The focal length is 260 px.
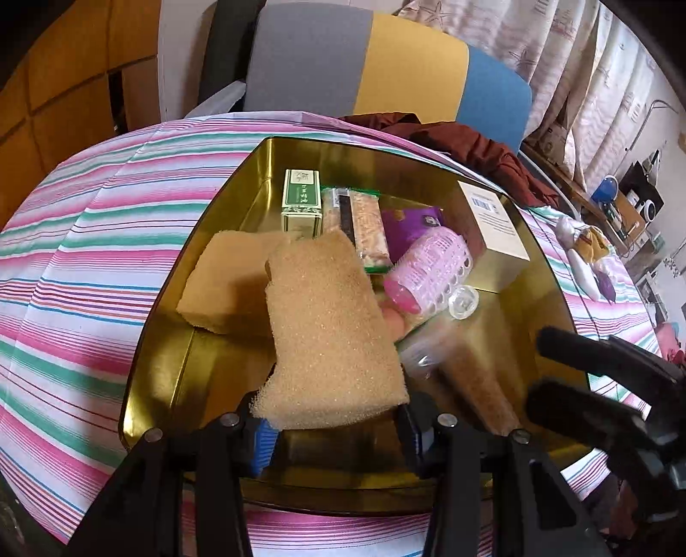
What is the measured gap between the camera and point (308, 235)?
0.20 metres

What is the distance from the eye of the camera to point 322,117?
34.9 cm

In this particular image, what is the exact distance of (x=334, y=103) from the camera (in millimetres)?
695

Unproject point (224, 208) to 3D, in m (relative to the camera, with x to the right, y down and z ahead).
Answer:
(-0.079, -0.064, 0.164)

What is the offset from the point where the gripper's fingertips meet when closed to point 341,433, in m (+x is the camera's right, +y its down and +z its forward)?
(0.003, 0.039, 0.001)

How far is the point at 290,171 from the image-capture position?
0.705 ft

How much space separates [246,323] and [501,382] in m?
0.18

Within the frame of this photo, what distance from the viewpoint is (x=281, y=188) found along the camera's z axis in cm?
24.4

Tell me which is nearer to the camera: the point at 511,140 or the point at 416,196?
the point at 416,196

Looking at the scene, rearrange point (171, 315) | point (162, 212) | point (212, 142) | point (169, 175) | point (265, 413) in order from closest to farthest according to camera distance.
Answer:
point (265, 413)
point (171, 315)
point (162, 212)
point (169, 175)
point (212, 142)

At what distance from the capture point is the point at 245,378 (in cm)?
14.0

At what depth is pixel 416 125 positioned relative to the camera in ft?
1.41

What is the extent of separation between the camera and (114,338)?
13.4 centimetres

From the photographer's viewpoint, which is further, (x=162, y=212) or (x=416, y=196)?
(x=416, y=196)

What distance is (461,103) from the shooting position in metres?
0.68

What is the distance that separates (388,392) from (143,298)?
0.587 ft

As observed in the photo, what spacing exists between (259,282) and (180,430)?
0.10 m

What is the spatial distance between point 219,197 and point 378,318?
0.437 ft

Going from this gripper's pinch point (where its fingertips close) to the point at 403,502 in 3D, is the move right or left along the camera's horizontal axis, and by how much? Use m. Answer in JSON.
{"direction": "right", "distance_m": 0.030}

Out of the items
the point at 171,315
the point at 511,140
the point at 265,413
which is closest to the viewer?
the point at 265,413

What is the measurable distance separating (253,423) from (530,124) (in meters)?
1.52

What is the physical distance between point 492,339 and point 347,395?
0.534ft

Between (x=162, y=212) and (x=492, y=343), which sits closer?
(x=492, y=343)

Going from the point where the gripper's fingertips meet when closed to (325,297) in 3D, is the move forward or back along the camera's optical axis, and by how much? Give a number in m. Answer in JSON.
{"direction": "back", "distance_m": 0.036}

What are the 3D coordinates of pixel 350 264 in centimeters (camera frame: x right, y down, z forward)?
(0.5, -1.4, 10.2)

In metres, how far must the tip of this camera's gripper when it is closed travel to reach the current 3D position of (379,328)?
0.05

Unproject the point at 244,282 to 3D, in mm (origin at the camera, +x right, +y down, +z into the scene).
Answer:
(-50, -9, 134)
